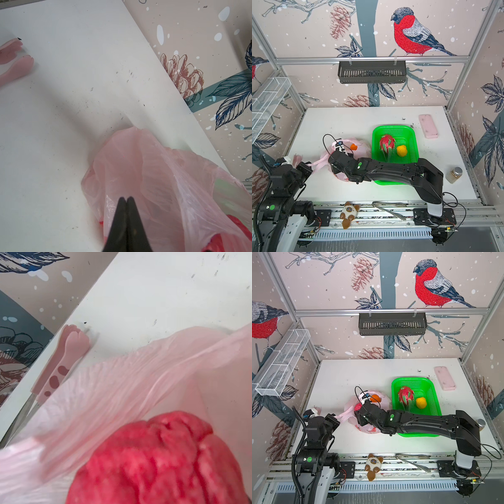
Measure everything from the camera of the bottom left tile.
Input: What's the depth to pixel (x=27, y=336)?
Options: 50.3 cm | 26.6 cm
Output: 50.3 cm
Input: Distance of pixel (x=163, y=295) from the lens?
Options: 38.0 cm | 18.3 cm
Output: 38.0 cm
Input: Tell me the distance from the viewpoint to pixel (x=213, y=492).
Options: 6.1 cm | 13.1 cm
Output: 6.1 cm
Input: Depth of pixel (x=40, y=260) from the viewer?
Options: 46.3 cm | 21.9 cm
Output: 46.3 cm
Input: How far is pixel (x=68, y=357) to pixel (x=213, y=492)?
Options: 61.3 cm | 108.6 cm | 34.6 cm
Output: 34.6 cm
Input: From the viewpoint of this shot, is pixel (x=68, y=357) under 20 cm away?
Options: No | Yes
Output: No
Input: How far from the camera would you say pixel (x=122, y=317) is?
Options: 67.2 cm | 40.2 cm
Output: 40.2 cm
